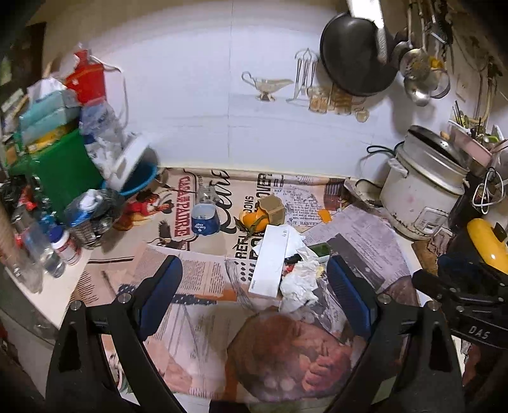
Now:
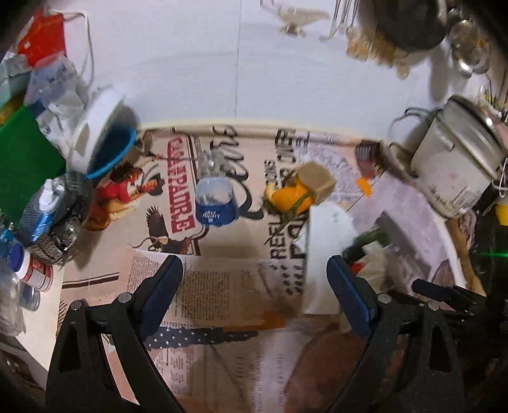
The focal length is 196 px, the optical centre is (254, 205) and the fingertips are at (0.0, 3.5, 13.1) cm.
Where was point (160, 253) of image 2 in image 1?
[164, 247]
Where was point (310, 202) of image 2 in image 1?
[267, 222]
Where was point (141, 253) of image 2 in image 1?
[151, 246]
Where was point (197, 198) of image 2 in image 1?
[192, 215]
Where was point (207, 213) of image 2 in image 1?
[197, 225]
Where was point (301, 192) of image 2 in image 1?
[260, 215]
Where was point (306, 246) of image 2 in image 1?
[259, 251]
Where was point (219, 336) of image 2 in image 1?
[191, 300]
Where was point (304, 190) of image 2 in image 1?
[262, 213]
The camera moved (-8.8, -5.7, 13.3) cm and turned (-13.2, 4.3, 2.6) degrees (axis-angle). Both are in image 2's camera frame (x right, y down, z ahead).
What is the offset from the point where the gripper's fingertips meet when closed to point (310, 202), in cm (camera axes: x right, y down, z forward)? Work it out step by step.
In image 1: (267, 222)
Lens distortion: small
Without the rotation = (267, 222) rotated by (13.2, -4.3, -2.6) degrees = (252, 176)
Parallax in x = 252 - 310 = -58 px
Pixels from centre = 252 - 254 = -2 px
Depth = (focal length · move right - pixels from centre · move ahead) / parallax = (196 · (-8.8) - (-2) · 13.3) / (-58) = (-1724.8 - (-26.6)) / (-58) = -1698.2 / (-58) = 29.3 cm
Right of the camera ≈ 8.6 cm
Down from the camera ≈ -0.3 cm
Offset = (right, down, depth) - fingertips = (8.6, -0.3, 29.3) - (0.0, 3.5, 13.1) = (8.6, -3.8, 16.2) cm
Between the fingers? no
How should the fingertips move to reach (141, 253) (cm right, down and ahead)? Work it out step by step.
In image 1: (151, 246)
Lens distortion: noticeable, but triangulation still works here
Without the rotation = (151, 246) rotated by (13.2, -4.3, -2.6) degrees = (135, 206)
Parallax in y = 206 - 253 = -47 px
Pixels from centre = 206 - 205 = 1 px
Depth = (focal length · move down - pixels from centre · move ahead) / parallax = (196 · (-5.7) - 1 · 13.3) / (-47) = (-1117.2 - 13.3) / (-47) = -1130.5 / (-47) = 24.1 cm
Right of the camera ≈ -16.3 cm
Down from the camera ≈ 6.9 cm
Offset = (right, down, depth) - fingertips = (-16.3, 6.9, 24.1) - (0.0, 3.5, 13.1) = (-16.3, 3.4, 11.0) cm
Between the fingers? no
